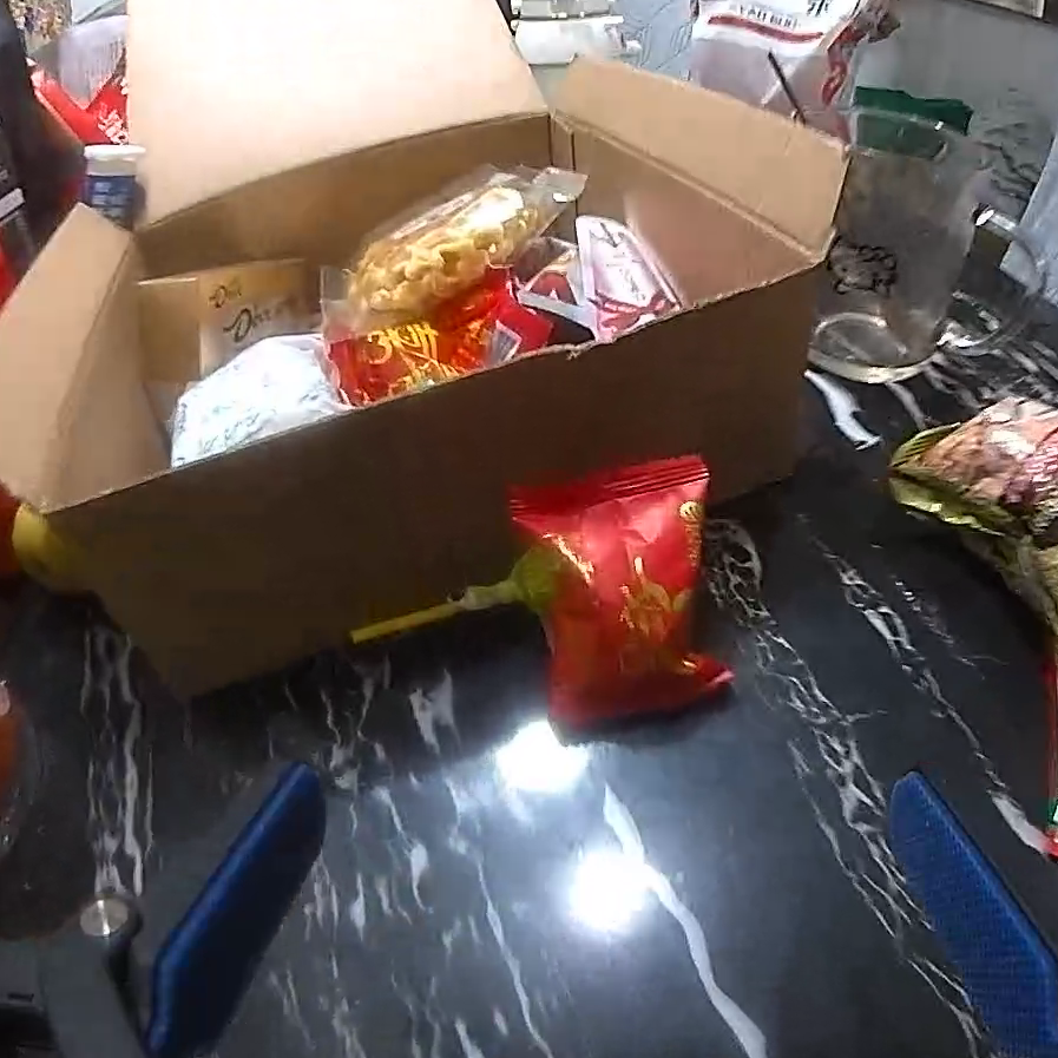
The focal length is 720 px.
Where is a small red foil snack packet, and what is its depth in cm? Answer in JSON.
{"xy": [619, 533], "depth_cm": 18.6}
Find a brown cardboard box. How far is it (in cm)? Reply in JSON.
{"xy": [299, 97], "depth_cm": 31.1}
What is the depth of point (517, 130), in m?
0.344
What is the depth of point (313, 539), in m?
0.183
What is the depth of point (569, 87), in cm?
32.6
